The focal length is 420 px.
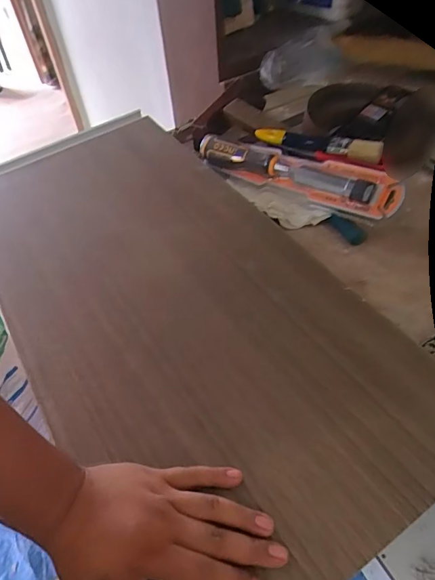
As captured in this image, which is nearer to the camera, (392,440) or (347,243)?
(392,440)

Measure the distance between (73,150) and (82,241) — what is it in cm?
23.4

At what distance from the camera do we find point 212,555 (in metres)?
0.30

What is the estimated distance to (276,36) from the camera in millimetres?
926

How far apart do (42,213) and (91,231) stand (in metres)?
0.10

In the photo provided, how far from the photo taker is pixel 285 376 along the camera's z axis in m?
0.41

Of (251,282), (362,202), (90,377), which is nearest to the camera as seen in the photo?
(90,377)

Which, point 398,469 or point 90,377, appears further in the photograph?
point 90,377

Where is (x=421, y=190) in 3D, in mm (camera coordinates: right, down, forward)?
(295, -145, 613)

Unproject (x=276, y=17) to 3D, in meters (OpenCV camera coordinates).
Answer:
(0.142, -0.651, 1.009)

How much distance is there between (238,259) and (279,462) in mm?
243

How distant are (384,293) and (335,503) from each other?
0.26 meters

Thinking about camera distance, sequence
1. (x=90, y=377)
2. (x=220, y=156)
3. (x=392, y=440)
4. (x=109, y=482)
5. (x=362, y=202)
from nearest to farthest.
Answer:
(x=109, y=482) < (x=392, y=440) < (x=90, y=377) < (x=362, y=202) < (x=220, y=156)

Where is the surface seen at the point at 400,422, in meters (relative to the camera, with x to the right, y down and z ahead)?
(0.163, 0.119, 0.378)

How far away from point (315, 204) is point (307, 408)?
1.008ft

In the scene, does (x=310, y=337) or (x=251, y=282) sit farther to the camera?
(x=251, y=282)

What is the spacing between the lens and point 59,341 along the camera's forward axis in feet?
1.52

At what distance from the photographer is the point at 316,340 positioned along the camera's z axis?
0.44 meters

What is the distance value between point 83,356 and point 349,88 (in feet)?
2.04

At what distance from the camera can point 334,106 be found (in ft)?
2.44

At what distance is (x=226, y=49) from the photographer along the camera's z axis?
92.8 cm

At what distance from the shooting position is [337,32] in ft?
2.91

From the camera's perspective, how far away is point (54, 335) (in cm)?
46.9
